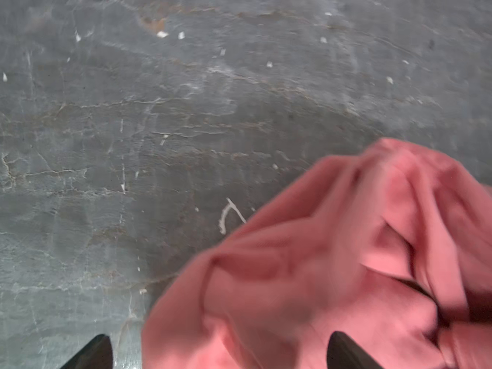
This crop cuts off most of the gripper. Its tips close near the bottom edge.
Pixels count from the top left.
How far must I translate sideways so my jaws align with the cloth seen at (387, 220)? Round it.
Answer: Right: 0.10 m.
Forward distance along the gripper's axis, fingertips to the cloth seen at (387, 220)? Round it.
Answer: 0.07 m.
